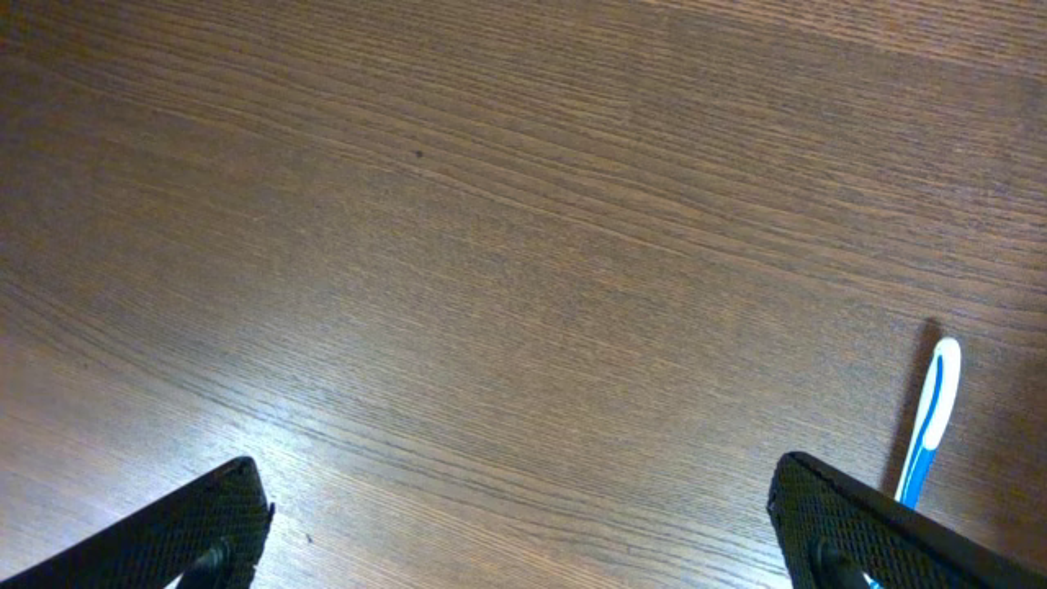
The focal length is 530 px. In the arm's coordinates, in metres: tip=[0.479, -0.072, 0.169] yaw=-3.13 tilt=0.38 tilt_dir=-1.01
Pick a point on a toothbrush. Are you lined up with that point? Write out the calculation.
Toothbrush: at (943, 373)
Spot straight below the gripper: (596, 317)
Error right in the image: about 0.153 m
Error up in the image: about -0.018 m
Image right, in the arm's axes = (cos(yaw), sin(yaw)) = (cos(-3.13), sin(-3.13)) = (-1.000, -0.012)
Image up, in the arm's axes = (-sin(yaw), cos(yaw)) = (0.012, -1.000)
Move = error right * image right + error up * image up = 0.153 * (-1.000, -0.012) + (-0.018) * (0.012, -1.000) = (-0.153, 0.016) m
Goal = tip + move = (0.479, -0.072) + (-0.153, 0.016) = (0.326, -0.056) m
Distance to move = sqrt((-0.153)^2 + 0.016^2) = 0.154 m
Lined up (within 0.02 m)? 0.154 >= 0.02, so no
